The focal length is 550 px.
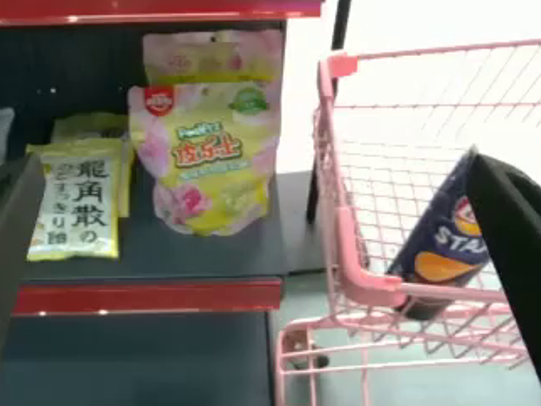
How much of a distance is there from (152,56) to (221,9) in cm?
31.7

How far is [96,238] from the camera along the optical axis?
67.0 cm

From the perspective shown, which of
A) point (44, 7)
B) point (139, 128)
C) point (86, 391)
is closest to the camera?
point (44, 7)

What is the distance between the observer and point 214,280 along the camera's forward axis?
671 millimetres

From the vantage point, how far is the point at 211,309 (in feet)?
2.253

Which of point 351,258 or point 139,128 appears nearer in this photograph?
point 351,258

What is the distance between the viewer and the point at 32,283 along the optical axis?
2.097 feet

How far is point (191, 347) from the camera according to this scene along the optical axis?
998 millimetres

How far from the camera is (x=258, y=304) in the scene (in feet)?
2.263

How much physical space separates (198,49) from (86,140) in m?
0.220

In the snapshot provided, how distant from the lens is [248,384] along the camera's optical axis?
96.9 cm

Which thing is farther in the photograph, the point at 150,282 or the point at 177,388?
the point at 177,388

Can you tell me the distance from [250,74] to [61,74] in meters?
0.282

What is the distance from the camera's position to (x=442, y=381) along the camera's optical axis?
1.183 m

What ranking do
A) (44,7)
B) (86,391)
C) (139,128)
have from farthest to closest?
(86,391) > (139,128) > (44,7)

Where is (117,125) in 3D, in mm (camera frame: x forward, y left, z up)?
(795, 229, 115)

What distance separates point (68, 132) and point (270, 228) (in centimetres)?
33.1

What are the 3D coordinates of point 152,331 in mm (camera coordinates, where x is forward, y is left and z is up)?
(1012, 222, -238)

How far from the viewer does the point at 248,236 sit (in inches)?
27.86

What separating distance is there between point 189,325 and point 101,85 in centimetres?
48.0

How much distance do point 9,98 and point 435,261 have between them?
0.635 meters

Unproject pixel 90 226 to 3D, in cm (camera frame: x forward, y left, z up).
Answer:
(67.6, 22.9, -3.0)
